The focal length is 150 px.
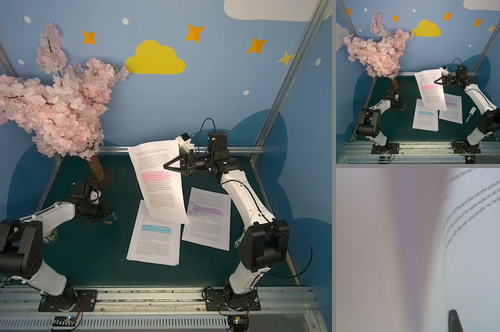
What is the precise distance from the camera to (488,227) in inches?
4.58

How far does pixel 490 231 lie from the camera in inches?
4.57

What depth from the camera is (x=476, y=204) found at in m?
0.116

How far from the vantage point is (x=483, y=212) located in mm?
118

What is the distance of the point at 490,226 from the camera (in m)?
0.117
